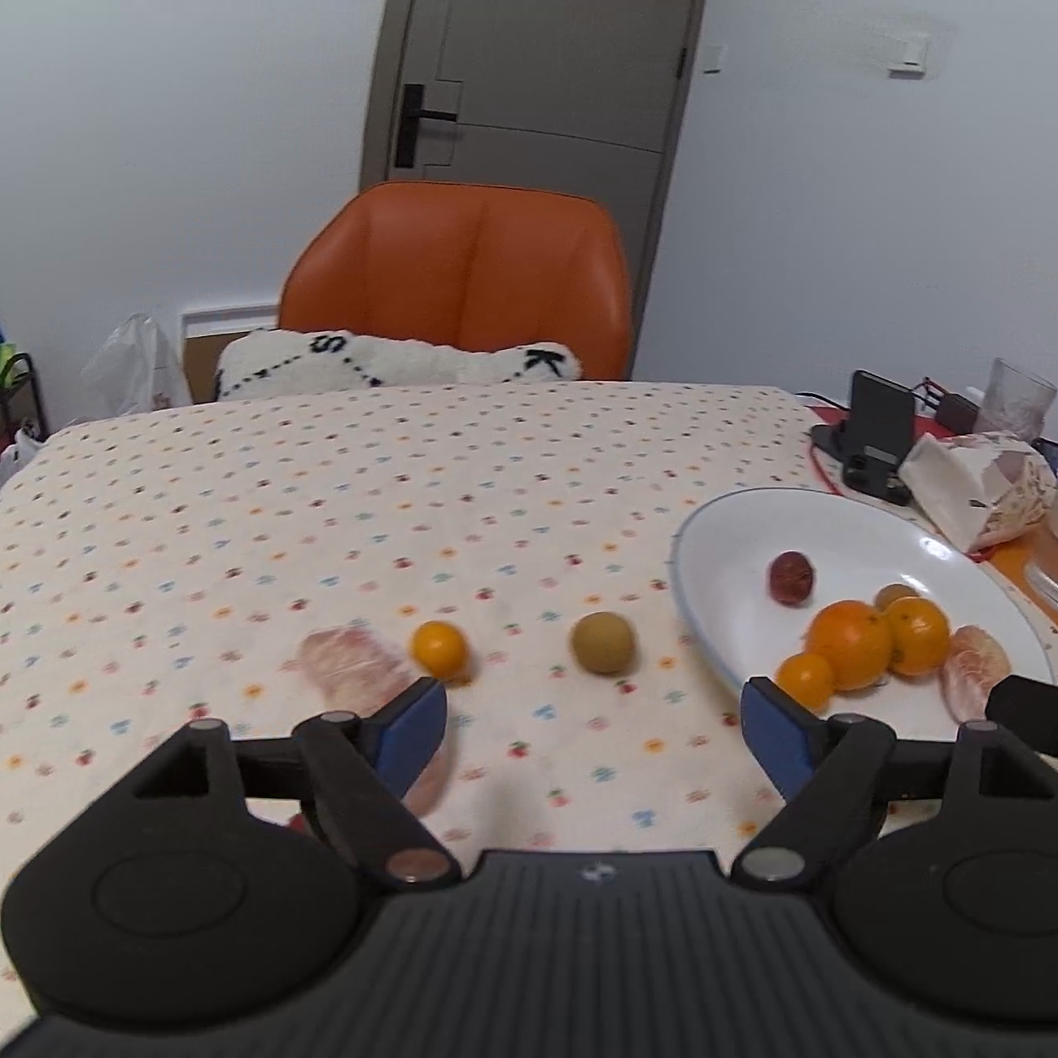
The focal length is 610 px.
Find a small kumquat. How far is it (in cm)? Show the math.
Pixel: (440, 649)
Opposite edges: (411, 650), (468, 650)
Apparent size = 468 - 411 = 57 px
Actual size ~ 2.3 cm
Distance from the camera = focal length * actual size / apparent size = 610 * 2.3 / 57 = 24.6 cm
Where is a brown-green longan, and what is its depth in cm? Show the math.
Pixel: (603, 644)
Opposite edges: (570, 644), (636, 644)
Apparent size = 636 - 570 = 66 px
Actual size ~ 2.7 cm
Distance from the camera = focal length * actual size / apparent size = 610 * 2.7 / 66 = 25.0 cm
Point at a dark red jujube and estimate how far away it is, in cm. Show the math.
Pixel: (792, 576)
Opposite edges: (791, 551), (791, 607)
Apparent size = 607 - 551 = 56 px
Actual size ~ 2.9 cm
Distance from the camera = focal length * actual size / apparent size = 610 * 2.9 / 56 = 31.6 cm
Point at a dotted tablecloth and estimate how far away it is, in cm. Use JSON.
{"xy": [277, 505], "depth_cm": 31.3}
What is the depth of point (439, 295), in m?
0.756
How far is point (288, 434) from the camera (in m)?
0.382
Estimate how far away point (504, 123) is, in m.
1.315
